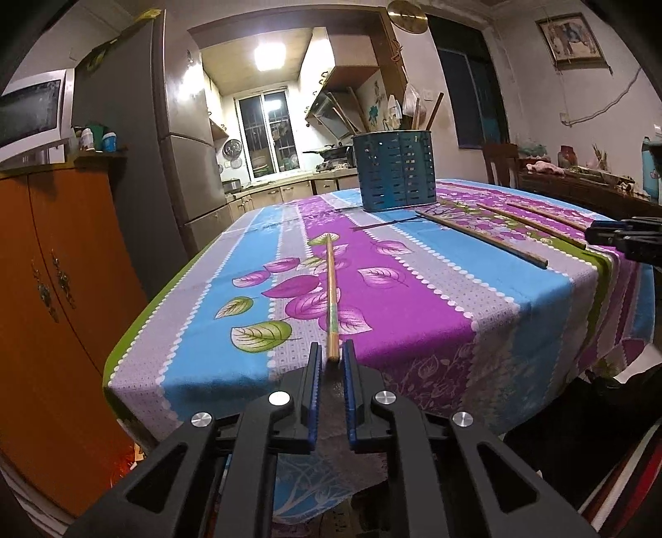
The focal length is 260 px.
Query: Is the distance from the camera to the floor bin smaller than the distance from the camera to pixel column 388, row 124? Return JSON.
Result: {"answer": null}
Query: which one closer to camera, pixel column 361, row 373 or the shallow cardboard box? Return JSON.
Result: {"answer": null}
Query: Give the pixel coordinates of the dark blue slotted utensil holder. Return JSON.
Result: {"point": [394, 169]}
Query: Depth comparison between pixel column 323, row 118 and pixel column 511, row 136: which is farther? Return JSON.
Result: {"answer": "pixel column 323, row 118"}
